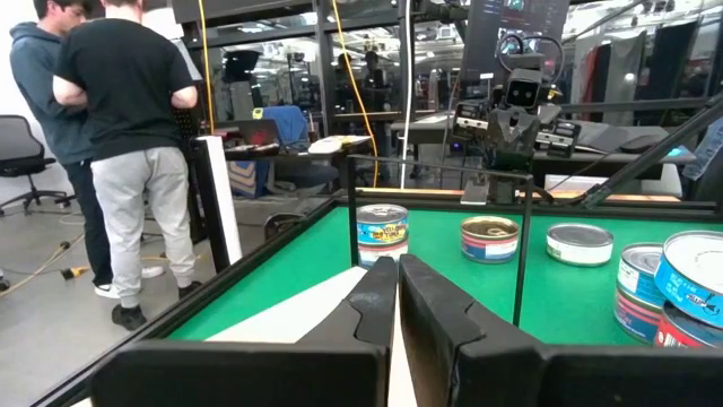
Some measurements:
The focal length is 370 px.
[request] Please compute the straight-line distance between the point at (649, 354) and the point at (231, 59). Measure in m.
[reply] Close to 3.52 m.
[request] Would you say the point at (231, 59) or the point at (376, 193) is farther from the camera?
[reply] The point at (231, 59) is more distant.
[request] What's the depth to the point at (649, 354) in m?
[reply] 0.03 m from the camera.
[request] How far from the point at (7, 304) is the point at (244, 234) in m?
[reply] Roughly 1.35 m.
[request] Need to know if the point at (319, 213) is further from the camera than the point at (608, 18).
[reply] no
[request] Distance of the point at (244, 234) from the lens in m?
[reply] Depth: 2.37 m.
